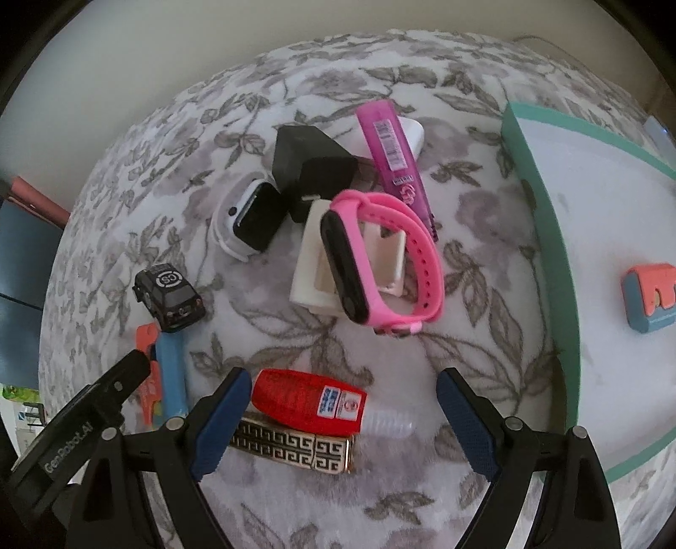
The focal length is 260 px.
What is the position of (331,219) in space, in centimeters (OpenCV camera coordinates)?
(-0.4, -2.9, 9.4)

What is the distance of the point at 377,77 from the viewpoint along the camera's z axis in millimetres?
181

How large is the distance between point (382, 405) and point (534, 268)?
112 mm

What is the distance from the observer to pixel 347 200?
0.095 meters

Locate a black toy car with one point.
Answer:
[168,300]

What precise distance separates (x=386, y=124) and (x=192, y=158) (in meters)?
0.192

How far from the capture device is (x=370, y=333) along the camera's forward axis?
0.427ft

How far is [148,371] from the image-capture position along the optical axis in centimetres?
12.7

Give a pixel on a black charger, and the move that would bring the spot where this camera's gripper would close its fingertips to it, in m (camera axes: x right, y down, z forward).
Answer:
(308, 165), offset (-0.018, -0.100, -0.017)

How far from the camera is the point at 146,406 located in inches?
5.03

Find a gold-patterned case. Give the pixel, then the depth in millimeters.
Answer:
(292, 447), 109 millimeters

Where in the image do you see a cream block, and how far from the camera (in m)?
(306,275), 0.113 m

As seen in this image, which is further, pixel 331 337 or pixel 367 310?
pixel 331 337

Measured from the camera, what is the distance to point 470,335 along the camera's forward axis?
0.118m

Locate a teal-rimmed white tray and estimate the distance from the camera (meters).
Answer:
(545, 236), 0.105 meters

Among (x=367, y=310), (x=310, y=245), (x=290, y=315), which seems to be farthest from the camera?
(x=290, y=315)

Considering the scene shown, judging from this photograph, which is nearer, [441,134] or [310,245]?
[310,245]

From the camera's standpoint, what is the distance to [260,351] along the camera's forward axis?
0.141 m

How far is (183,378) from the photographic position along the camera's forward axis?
0.467 ft

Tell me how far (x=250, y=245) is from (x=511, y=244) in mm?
152

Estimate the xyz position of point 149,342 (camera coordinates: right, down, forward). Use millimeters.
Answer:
(-130, 30, 138)

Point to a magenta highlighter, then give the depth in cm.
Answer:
[392, 152], 11.1 cm

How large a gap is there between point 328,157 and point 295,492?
179 mm
